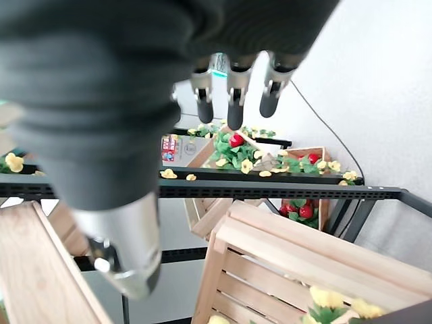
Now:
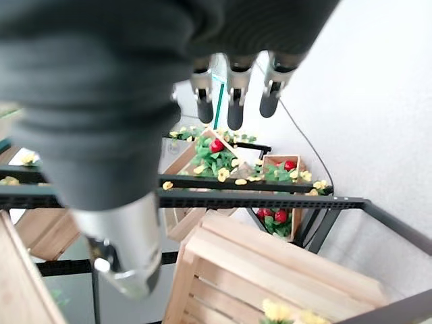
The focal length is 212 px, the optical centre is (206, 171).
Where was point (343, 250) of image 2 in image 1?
[379, 245]
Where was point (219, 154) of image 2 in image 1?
[240, 148]
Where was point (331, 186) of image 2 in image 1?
[361, 178]
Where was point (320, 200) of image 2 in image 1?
[354, 190]
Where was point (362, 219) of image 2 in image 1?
[399, 210]
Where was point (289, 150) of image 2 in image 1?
[312, 143]
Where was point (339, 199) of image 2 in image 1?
[373, 188]
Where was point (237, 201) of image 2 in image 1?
[265, 191]
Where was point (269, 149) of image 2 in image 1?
[289, 144]
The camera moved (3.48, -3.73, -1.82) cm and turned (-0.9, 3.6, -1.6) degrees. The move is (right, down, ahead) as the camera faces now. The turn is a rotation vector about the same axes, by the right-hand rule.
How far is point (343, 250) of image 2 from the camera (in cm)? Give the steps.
In image 1: (379, 245)
Lens distortion: small
Corrected for the turn = (379, 245) rotated by (0.9, -3.6, 1.6) degrees = (355, 242)
Disparity in x = 355 - 343 = 12 px
Pixels from centre = 355 - 206 = 149 px
Depth = (focal length × move right - pixels from centre × move ahead) / disparity = (212 × 3.48 - 149 × (-1.82)) / 12 = (737.76 - (-271.18)) / 12 = 1008.94 / 12 = 84.1 cm
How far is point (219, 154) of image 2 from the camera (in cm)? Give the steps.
In image 1: (240, 148)
Lens distortion: small
Corrected for the turn = (240, 148) rotated by (0.9, -3.6, 1.6) degrees = (227, 146)
Disparity in x = 227 - 219 = 8 px, too small to triangulate
Depth by eye ≈ 98.8 cm
